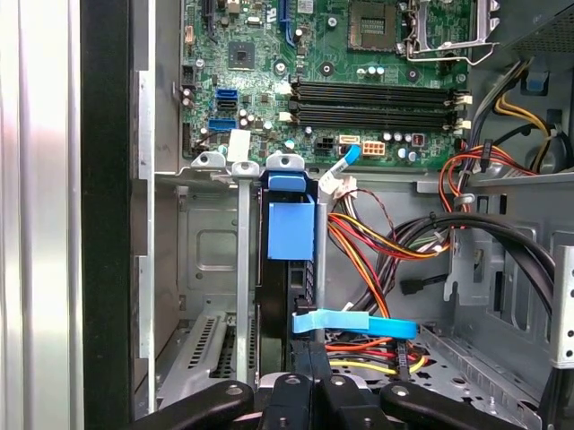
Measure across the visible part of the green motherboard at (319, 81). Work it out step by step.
Physical span ≈ 24.0 cm
Edge pixels: (182, 79), (465, 85)
Apparent span = √((465 - 182)² + (85 - 79)²) = 283 px
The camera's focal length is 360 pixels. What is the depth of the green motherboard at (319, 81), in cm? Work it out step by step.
Distance from the camera = focal length × physical span / apparent span = 360 × 24.0 / 283 = 30.5 cm
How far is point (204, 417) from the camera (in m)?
0.100
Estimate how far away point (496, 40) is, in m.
0.280
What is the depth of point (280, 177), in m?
0.156
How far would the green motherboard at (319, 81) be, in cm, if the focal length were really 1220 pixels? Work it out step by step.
Distance from the camera = focal length × physical span / apparent span = 1220 × 24.0 / 283 = 103.5 cm
